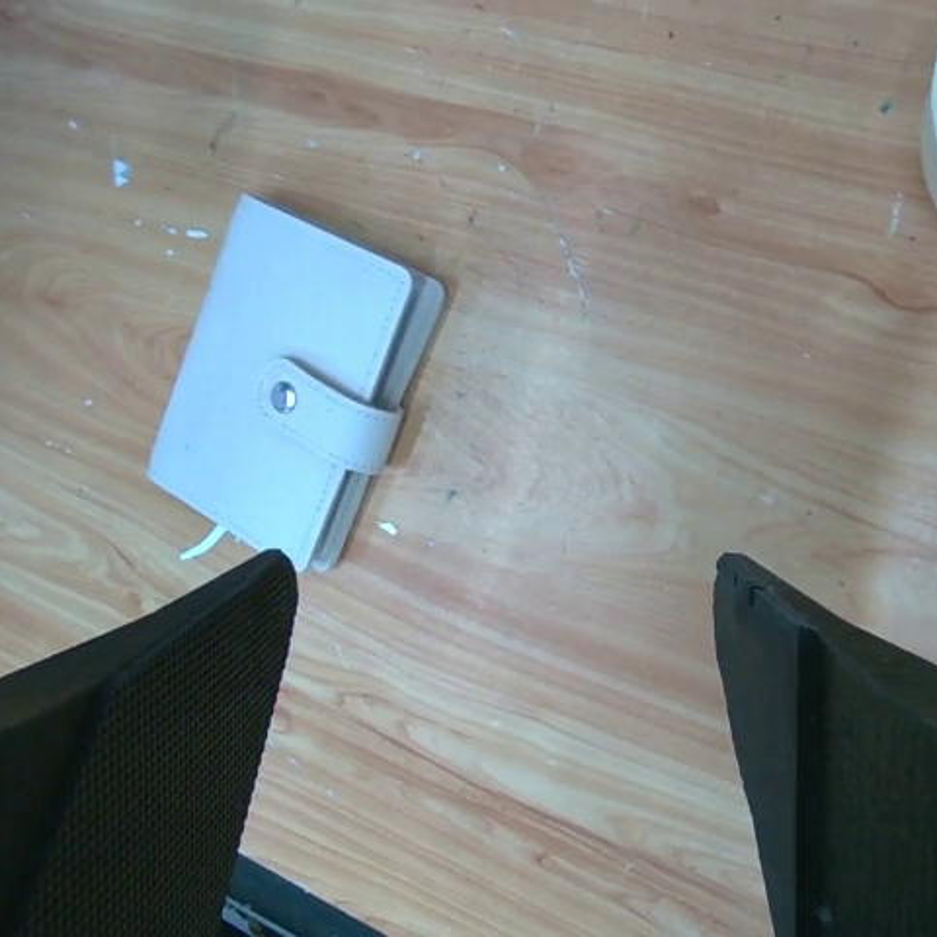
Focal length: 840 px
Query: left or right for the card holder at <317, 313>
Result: Left, judging by the image.
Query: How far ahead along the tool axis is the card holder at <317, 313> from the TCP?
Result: 12.3 centimetres ahead.
